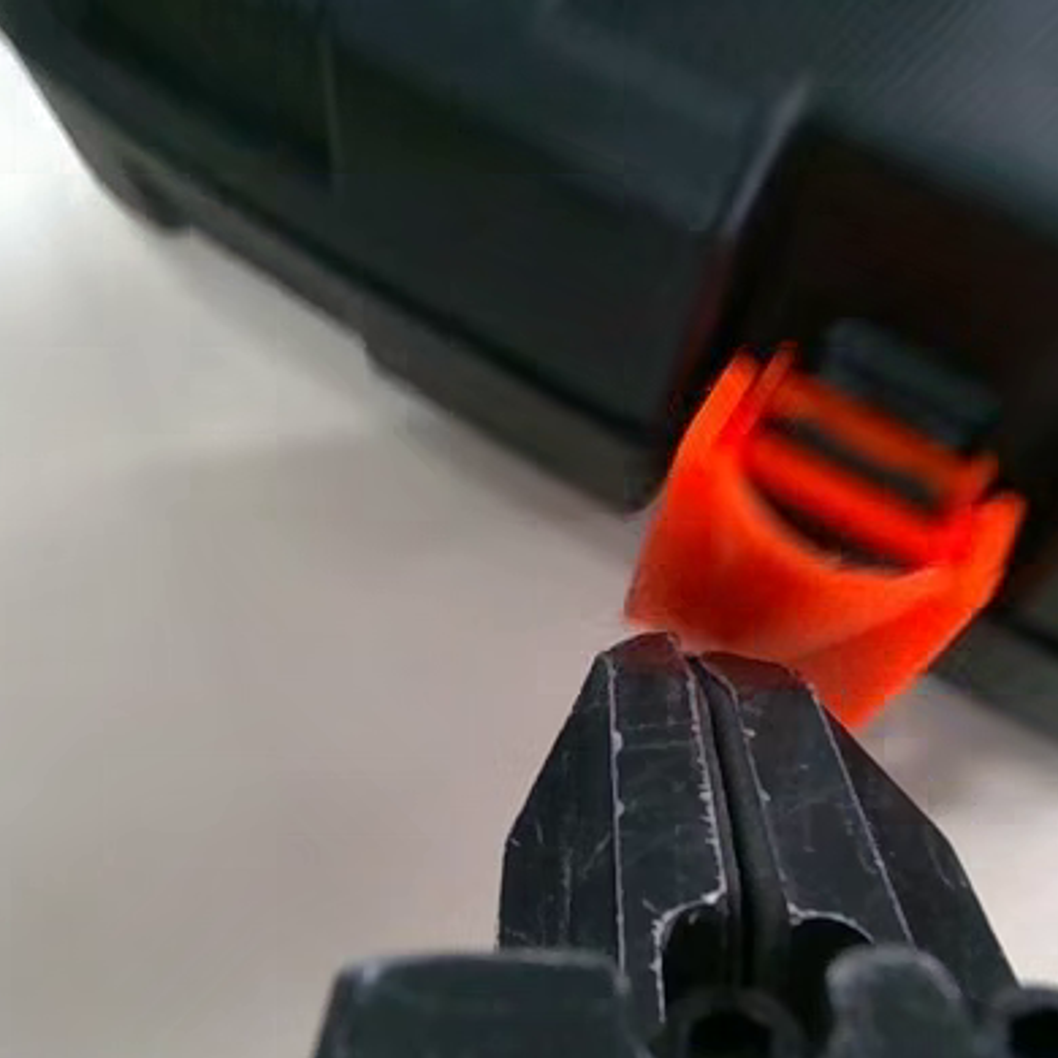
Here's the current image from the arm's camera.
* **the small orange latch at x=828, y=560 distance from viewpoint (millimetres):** 94
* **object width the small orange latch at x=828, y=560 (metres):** 0.030
